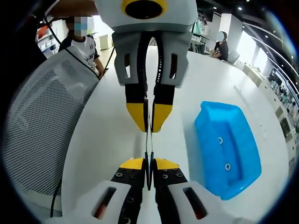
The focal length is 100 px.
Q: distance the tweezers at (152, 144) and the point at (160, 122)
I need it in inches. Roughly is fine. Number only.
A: 2
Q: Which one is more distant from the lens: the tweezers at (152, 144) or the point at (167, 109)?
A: tweezers at (152, 144)
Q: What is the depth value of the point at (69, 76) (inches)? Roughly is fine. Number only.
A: 7
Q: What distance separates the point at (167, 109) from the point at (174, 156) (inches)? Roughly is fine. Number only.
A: 3
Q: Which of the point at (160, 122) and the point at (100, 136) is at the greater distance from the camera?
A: point at (100, 136)
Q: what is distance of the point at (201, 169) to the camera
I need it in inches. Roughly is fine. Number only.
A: 5
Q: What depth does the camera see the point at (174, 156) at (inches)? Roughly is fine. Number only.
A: 6
